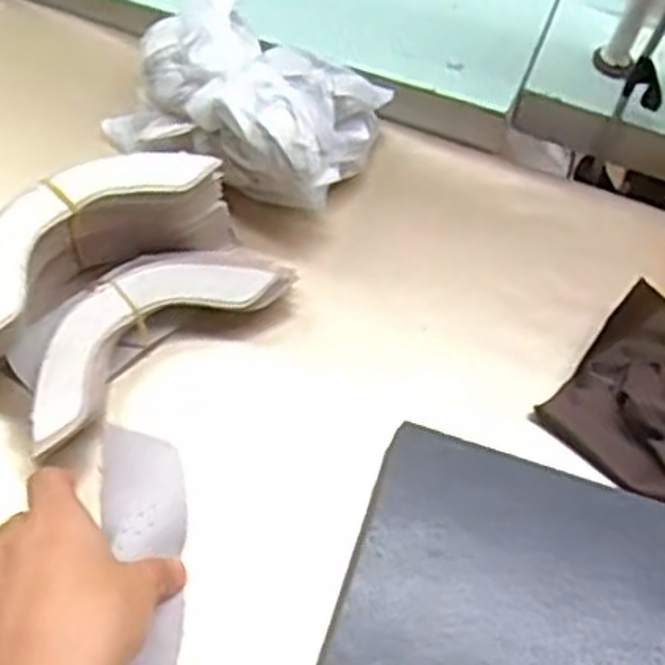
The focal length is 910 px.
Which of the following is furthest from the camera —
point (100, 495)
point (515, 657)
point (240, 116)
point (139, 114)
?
point (139, 114)

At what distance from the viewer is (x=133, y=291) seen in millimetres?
492

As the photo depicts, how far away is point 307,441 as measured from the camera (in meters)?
0.49

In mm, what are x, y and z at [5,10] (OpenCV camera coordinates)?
(-231, -228, 656)

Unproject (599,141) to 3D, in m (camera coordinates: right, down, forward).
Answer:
(0.181, -0.130, 0.618)

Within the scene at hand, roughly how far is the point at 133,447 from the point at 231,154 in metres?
0.18

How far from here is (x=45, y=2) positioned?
26.22 inches

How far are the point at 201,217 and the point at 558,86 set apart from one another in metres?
0.27

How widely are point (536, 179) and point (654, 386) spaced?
0.595ft

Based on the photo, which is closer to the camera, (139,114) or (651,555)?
(651,555)

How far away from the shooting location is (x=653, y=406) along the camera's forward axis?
1.598 feet

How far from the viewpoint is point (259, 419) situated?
0.50 meters

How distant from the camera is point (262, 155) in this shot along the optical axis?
20.20 inches

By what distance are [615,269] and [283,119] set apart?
0.732ft

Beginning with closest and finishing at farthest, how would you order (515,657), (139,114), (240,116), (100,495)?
(515,657) < (100,495) < (240,116) < (139,114)

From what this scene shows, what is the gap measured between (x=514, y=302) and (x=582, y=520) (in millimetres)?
154

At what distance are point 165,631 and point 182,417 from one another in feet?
0.37

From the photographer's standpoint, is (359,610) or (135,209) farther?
(135,209)

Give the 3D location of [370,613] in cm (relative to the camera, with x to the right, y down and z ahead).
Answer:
(1.7, 12.8, 41.4)

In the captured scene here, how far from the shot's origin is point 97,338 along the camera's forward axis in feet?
1.54

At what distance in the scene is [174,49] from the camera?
0.55m

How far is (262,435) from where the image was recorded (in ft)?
1.61

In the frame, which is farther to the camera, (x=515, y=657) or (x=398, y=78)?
(x=398, y=78)
